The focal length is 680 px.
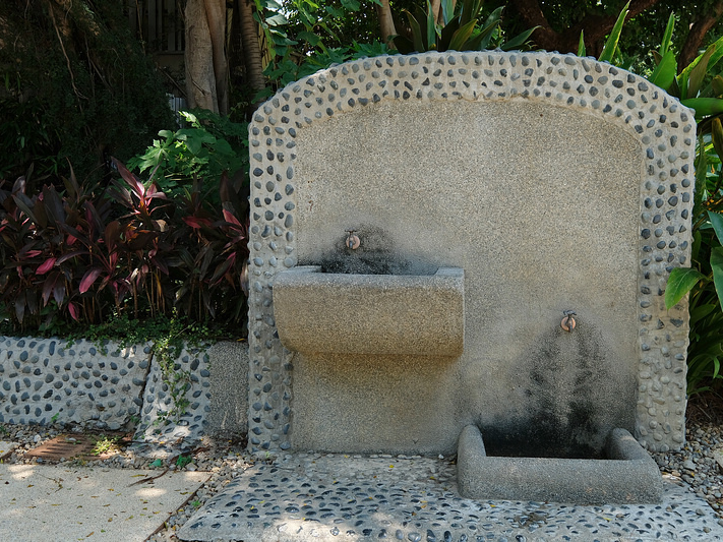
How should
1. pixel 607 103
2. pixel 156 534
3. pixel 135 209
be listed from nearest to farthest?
pixel 156 534, pixel 607 103, pixel 135 209

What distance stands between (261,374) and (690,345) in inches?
97.7

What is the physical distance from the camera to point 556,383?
3.56 metres

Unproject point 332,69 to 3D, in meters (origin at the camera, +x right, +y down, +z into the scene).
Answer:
(-0.16, -1.06, 3.58)

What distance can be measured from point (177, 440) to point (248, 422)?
1.62ft

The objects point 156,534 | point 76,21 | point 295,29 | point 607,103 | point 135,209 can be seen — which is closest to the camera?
point 156,534

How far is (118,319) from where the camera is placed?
4.37m

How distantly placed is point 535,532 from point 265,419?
159 centimetres

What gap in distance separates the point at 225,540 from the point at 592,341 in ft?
6.72

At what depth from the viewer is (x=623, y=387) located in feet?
11.6

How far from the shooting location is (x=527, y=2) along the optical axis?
24.6 ft

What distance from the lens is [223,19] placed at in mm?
6068

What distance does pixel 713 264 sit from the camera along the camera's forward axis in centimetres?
344

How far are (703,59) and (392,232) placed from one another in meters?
2.01

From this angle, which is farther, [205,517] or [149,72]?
[149,72]

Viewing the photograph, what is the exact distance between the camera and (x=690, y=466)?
3473mm

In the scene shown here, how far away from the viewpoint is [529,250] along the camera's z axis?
3.53 meters

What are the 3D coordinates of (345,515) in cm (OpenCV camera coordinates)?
(-7, 106, 294)

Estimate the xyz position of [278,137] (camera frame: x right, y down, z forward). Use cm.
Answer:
(-45, -72, 364)

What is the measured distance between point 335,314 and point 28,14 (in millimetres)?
4271

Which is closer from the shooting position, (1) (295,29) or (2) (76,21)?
(2) (76,21)

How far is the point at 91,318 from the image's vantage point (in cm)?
445

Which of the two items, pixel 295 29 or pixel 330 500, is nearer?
pixel 330 500
